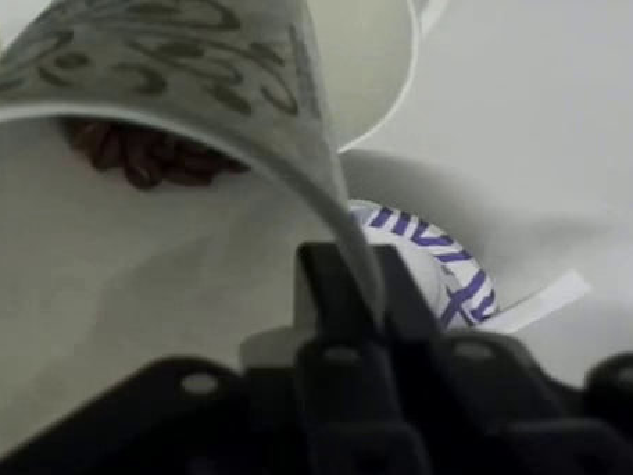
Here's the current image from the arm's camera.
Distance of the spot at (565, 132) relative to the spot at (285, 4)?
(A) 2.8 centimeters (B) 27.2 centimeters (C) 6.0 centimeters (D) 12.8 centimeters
B
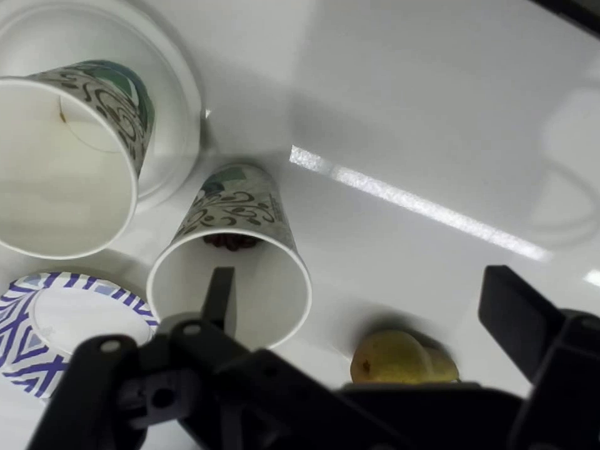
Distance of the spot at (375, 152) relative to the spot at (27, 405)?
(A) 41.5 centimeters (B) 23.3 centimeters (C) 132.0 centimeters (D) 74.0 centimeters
A
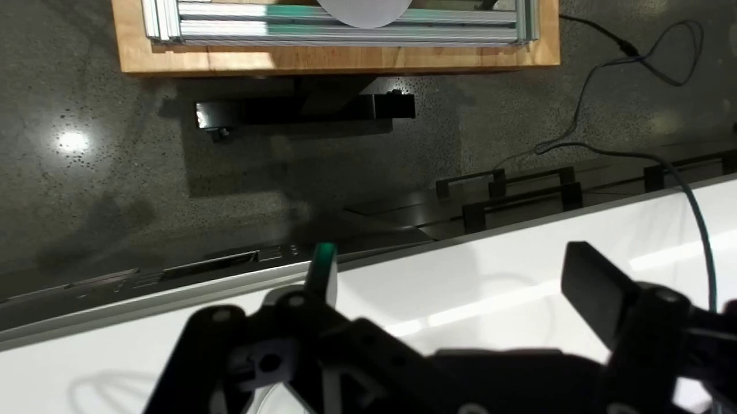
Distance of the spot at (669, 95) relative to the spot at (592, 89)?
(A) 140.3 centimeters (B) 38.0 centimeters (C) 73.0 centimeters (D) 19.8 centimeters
B
